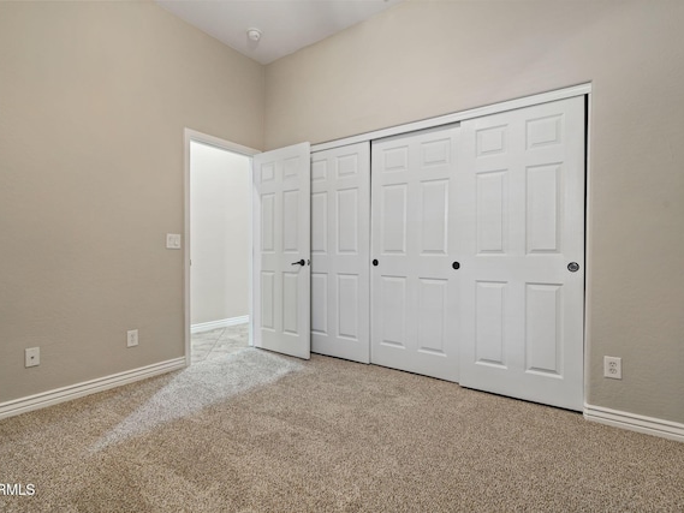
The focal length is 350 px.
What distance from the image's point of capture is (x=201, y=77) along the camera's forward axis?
317cm

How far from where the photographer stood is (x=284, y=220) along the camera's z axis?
3.49 meters

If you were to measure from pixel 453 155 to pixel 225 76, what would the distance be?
7.59 feet

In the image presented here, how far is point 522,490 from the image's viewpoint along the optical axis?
148 centimetres

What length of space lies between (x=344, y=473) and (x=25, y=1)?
328cm

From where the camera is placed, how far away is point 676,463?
5.61 feet

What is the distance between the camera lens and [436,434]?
1.94m

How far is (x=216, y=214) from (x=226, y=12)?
2514 mm

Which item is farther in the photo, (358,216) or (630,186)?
(358,216)

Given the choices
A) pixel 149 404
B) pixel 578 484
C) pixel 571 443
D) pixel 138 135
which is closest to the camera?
pixel 578 484

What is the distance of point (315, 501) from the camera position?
1396mm

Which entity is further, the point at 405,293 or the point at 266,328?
the point at 266,328

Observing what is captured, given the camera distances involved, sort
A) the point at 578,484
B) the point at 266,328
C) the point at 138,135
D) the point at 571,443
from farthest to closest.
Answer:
1. the point at 266,328
2. the point at 138,135
3. the point at 571,443
4. the point at 578,484

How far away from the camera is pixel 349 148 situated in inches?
127

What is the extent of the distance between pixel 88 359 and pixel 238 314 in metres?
2.65

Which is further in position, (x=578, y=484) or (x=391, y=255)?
(x=391, y=255)

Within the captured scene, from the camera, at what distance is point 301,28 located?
3.18 meters

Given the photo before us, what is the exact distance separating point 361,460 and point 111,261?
7.30ft

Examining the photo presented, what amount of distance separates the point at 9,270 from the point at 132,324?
862 mm

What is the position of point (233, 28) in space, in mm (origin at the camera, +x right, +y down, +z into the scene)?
(-978, -2053, 3149)

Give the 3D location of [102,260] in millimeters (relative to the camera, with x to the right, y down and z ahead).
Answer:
(-1748, 27, 2527)

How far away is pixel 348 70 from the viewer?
3202 millimetres

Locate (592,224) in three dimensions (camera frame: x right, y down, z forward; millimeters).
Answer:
(1494, -194, 2157)
